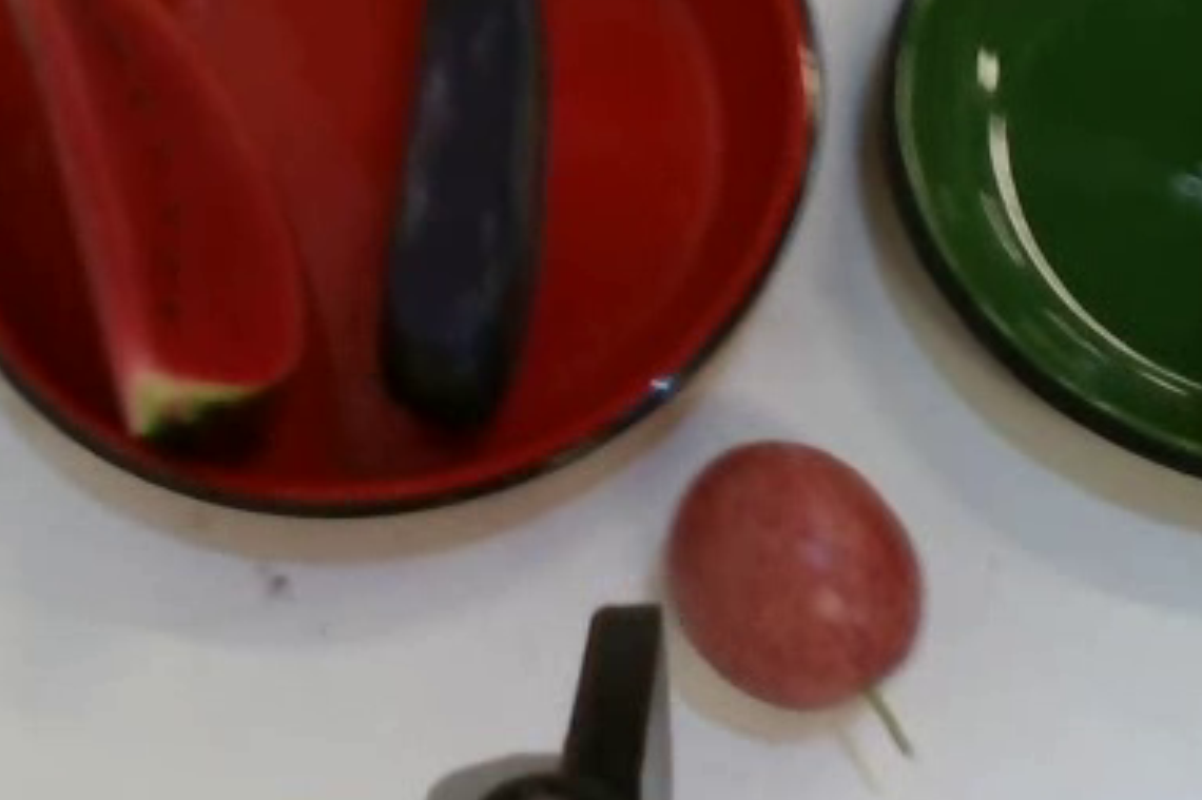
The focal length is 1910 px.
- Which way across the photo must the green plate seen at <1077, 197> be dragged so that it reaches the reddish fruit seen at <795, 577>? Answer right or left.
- Left
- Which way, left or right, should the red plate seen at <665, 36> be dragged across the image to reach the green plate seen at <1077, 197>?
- Right
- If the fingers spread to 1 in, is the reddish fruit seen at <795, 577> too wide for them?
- Yes
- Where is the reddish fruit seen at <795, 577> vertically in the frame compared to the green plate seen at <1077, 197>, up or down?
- Down
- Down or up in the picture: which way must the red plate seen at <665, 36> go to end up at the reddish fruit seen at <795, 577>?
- Down
